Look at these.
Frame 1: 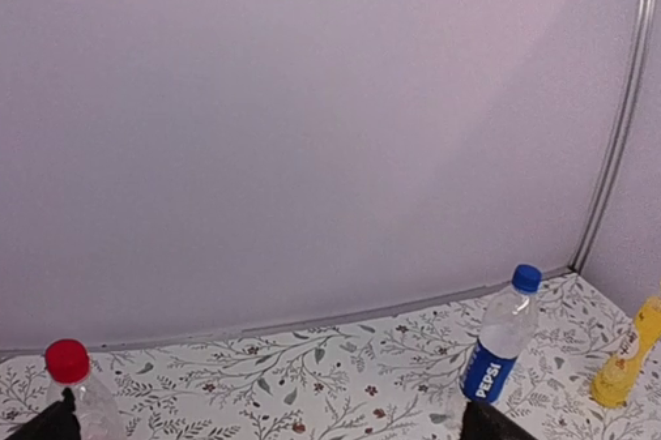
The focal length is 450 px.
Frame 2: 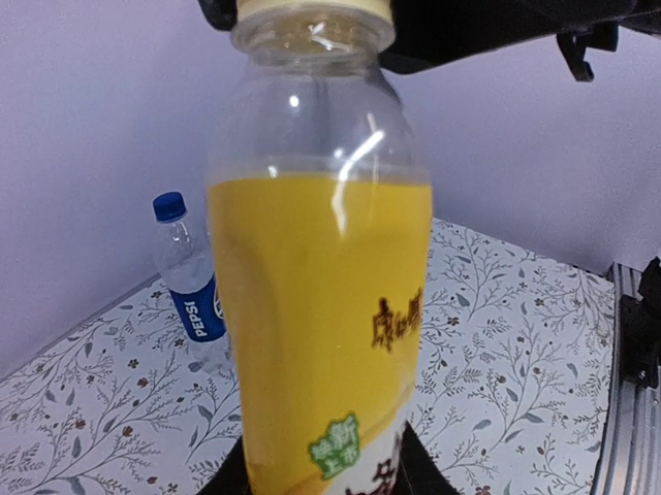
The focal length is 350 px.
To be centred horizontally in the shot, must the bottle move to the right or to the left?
Right
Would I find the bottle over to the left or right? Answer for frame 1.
Right
